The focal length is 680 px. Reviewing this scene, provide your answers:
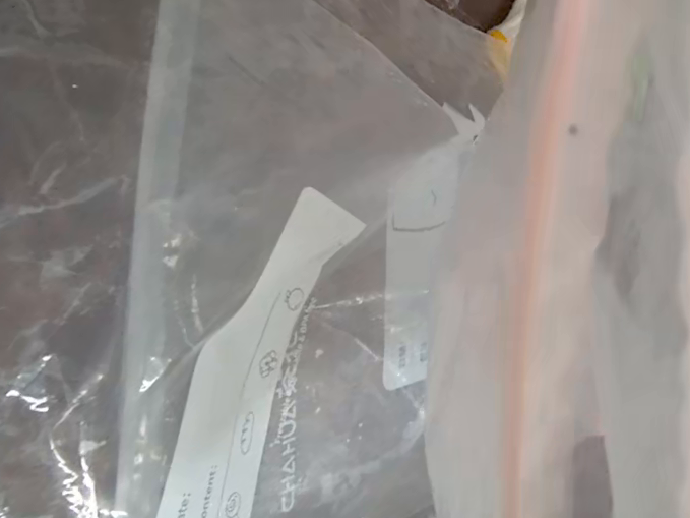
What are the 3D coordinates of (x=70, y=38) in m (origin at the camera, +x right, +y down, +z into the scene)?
(-0.084, -0.067, 0.245)

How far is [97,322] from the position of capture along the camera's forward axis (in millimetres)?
263

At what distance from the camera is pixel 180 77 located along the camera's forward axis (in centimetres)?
26.9

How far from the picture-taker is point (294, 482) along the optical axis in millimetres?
326

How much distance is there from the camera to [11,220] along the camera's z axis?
243 millimetres

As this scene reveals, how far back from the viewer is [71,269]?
0.840ft

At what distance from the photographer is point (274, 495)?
321mm

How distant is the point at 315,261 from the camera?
0.32m

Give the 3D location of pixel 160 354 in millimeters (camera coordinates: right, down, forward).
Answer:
(-63, 32, 278)

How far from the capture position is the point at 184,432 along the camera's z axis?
0.29 m

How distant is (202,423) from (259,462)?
0.03m

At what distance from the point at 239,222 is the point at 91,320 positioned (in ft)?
0.20

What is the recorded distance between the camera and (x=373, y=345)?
0.35 metres

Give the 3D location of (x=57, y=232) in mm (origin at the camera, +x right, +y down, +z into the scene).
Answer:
(-88, -9, 252)

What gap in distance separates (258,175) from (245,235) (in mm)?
23

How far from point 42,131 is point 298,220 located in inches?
3.97
